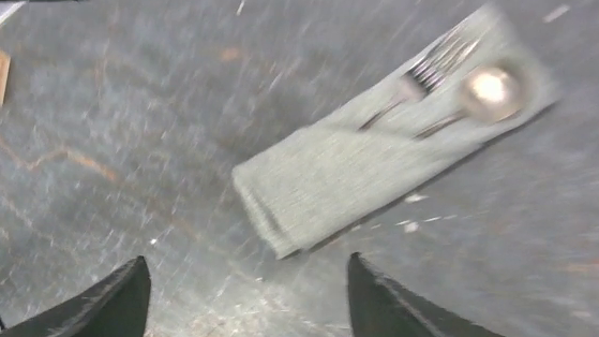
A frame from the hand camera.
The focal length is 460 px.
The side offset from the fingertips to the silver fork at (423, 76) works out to fourteen centimetres right.
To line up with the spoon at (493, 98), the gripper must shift right.
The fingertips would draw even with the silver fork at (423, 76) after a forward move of twenty-five centimetres.
